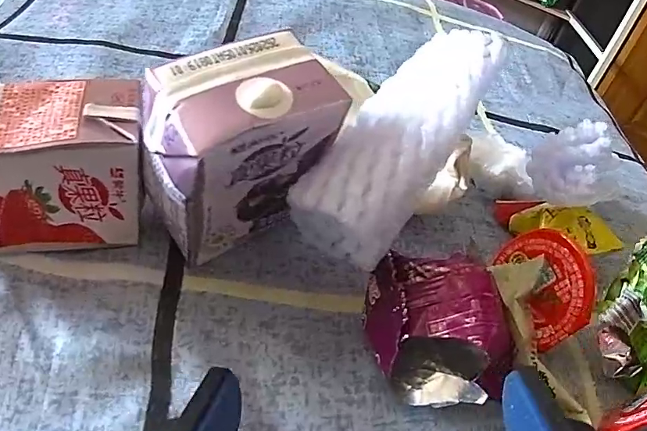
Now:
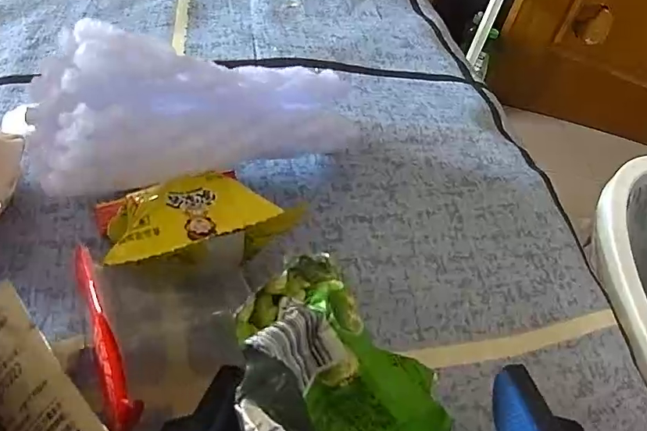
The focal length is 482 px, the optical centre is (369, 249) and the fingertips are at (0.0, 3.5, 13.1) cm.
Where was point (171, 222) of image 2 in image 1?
[579, 233]
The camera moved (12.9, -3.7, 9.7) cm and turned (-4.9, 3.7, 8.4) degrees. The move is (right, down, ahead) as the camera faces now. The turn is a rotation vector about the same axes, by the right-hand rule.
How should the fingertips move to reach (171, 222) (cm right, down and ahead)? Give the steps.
Match in image 1: (579, 233)
Lens distortion: too large to triangulate
Depth by eye ≈ 11.8 cm
Right of the camera ≈ -5.2 cm
Down from the camera ≈ -0.7 cm
Offset = (right, down, depth) − fingertips = (-5.2, -0.7, 11.8) − (0.0, 3.5, 13.1) = (-5.2, -4.2, -1.3) cm
Would closing now pinch that exact spot? no
